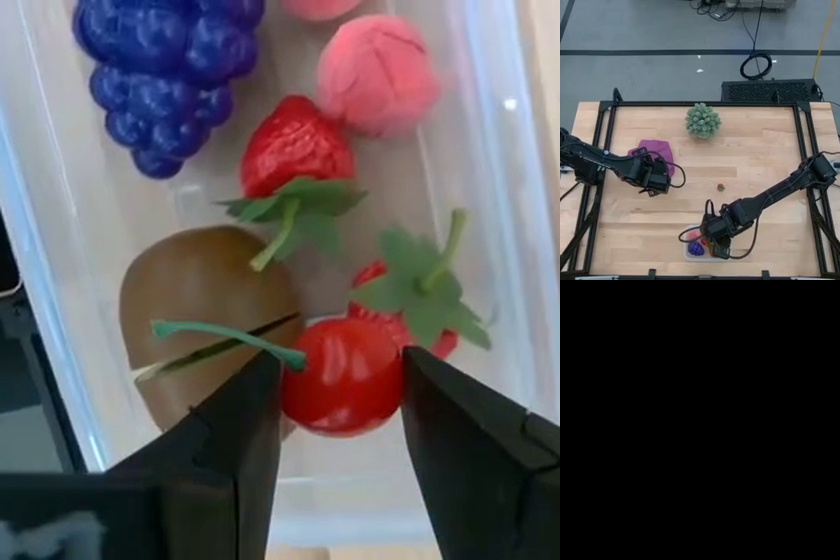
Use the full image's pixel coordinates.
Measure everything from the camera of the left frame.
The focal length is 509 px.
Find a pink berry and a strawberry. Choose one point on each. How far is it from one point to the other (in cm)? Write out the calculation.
Pink berry: at (378, 75), depth ~ 12.0 cm
Strawberry: at (298, 148), depth ~ 12.8 cm
Gap in the image plane ~ 2.4 cm
Depth gap = 12.8 - 12.0 = 0.8 cm
Distance = sqrt(gap in the image plane**2 + depth gap**2) = sqrt(2.4**2 + 0.8**2) = 2.5 cm
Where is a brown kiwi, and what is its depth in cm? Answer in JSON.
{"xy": [204, 305], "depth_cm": 13.2}
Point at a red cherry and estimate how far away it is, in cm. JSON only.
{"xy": [344, 374], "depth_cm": 9.8}
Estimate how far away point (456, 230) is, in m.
0.145
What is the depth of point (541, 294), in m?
0.147
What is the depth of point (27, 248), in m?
0.129
